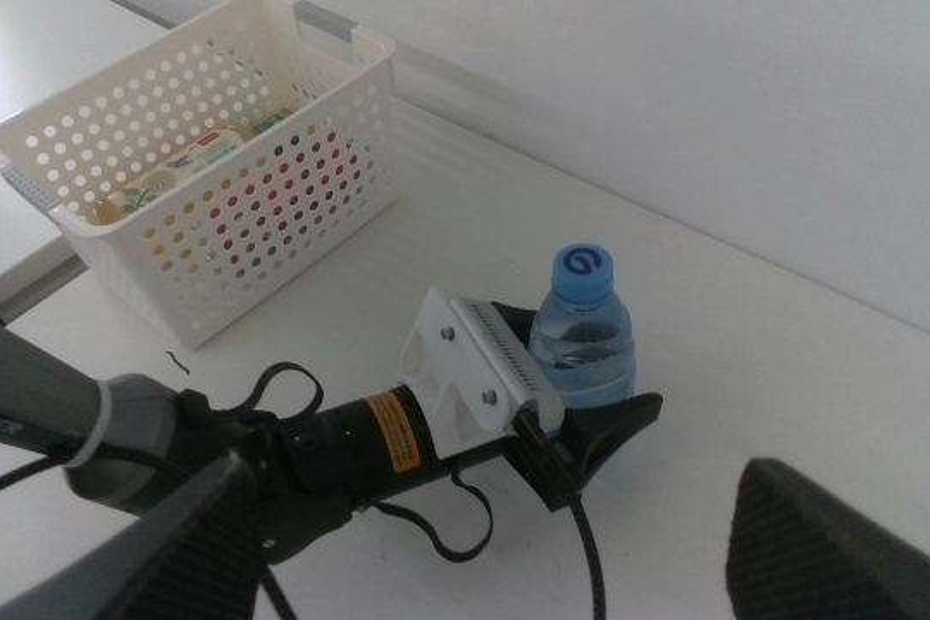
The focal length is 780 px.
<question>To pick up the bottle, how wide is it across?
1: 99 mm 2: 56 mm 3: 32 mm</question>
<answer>2</answer>
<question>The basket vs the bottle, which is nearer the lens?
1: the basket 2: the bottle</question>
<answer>2</answer>
